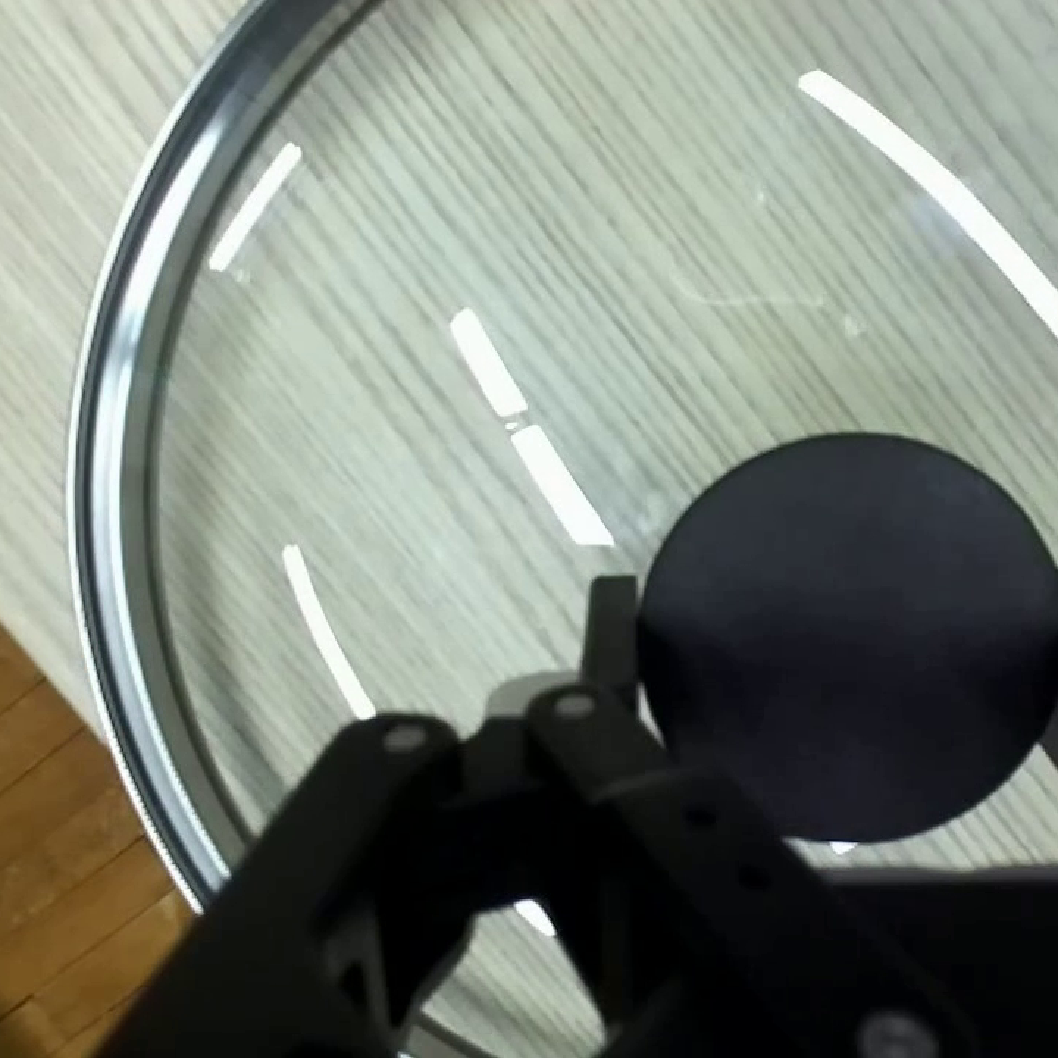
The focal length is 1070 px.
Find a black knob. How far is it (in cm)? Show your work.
Position in the image: (842, 588)
Edge pixels: (690, 509), (1024, 759)
Apparent size = √((1024 - 690)² + (759 - 509)²) = 417 px
True size ≈ 5.7 cm
Depth = focal length · true size / apparent size = 1070 · 5.7 / 417 = 14.6 cm
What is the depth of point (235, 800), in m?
0.240
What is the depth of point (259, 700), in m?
0.236
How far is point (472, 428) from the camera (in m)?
0.224
